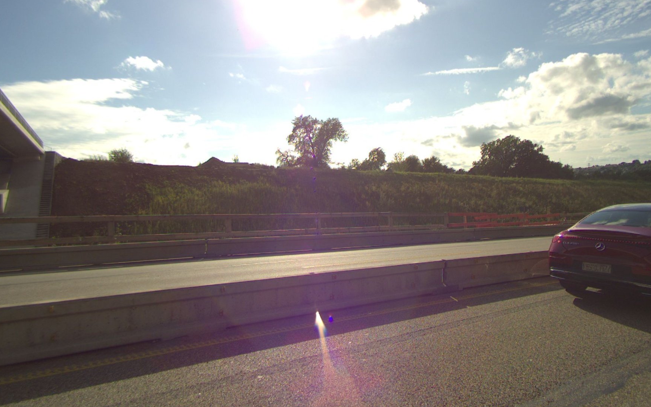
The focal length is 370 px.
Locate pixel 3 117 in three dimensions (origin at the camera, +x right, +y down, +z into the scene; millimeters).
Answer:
(-23014, -5895, 25538)

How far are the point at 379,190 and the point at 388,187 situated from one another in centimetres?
445

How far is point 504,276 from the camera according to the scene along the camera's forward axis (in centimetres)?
687

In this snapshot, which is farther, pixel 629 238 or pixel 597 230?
pixel 597 230

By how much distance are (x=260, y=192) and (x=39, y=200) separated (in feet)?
75.7

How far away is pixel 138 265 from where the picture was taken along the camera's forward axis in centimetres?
879

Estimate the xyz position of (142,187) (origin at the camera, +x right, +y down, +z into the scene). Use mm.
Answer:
(-20971, -1767, 41524)

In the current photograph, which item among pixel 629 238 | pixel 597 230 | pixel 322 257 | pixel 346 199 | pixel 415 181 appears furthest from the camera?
pixel 415 181

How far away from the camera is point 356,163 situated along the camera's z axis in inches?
2978

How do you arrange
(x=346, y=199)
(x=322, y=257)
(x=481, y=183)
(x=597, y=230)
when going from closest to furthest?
(x=597, y=230) < (x=322, y=257) < (x=346, y=199) < (x=481, y=183)

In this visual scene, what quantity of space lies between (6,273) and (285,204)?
39.5 metres

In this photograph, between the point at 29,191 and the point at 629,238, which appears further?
the point at 29,191

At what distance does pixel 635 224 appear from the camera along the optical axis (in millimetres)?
4652

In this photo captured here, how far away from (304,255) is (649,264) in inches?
292

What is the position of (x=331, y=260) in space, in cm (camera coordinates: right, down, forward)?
(15, 137, 924)

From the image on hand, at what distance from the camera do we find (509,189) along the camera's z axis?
78773mm

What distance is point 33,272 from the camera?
26.3ft

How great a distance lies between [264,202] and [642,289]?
43.1 meters

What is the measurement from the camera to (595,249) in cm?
481

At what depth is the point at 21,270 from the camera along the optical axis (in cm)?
819

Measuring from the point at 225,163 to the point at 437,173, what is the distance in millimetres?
42504

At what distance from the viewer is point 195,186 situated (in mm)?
44714

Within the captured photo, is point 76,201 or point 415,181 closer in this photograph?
point 76,201
